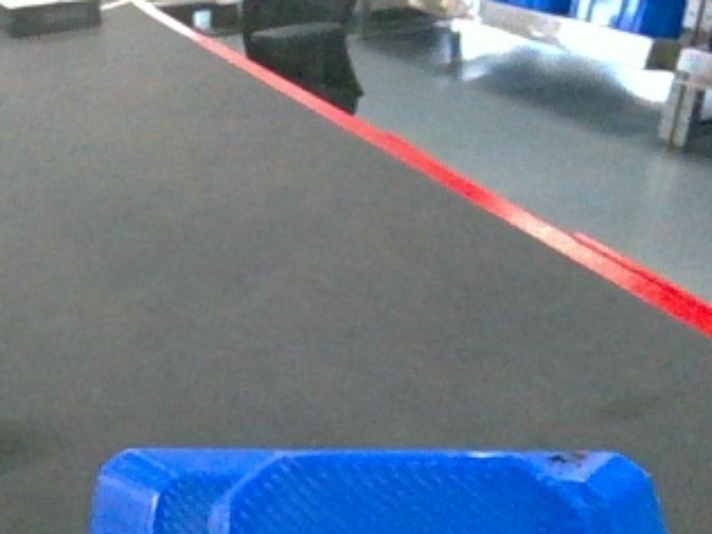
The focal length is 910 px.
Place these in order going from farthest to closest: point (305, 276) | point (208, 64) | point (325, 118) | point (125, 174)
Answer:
point (208, 64), point (325, 118), point (125, 174), point (305, 276)

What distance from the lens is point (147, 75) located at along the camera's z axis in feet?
3.640

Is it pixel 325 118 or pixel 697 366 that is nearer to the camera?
pixel 697 366

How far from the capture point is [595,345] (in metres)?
0.580

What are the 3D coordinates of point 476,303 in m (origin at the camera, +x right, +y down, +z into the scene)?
(0.080, 0.026, 0.626)

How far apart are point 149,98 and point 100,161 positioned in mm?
192

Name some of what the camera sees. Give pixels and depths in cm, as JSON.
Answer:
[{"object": "small black box", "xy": [46, 14], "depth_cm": 128.6}]

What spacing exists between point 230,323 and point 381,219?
20.8 centimetres

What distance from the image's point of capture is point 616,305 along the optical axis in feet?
2.077

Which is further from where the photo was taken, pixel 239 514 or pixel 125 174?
pixel 125 174

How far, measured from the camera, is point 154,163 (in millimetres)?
857

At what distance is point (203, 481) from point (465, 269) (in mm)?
612

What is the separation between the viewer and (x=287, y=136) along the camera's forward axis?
933mm

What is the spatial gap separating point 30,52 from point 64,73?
120 mm

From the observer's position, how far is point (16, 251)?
678 millimetres

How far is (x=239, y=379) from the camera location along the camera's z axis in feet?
1.725

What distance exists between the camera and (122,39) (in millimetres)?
1267

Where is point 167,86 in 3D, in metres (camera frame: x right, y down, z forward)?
(-0.220, -0.209, 1.074)
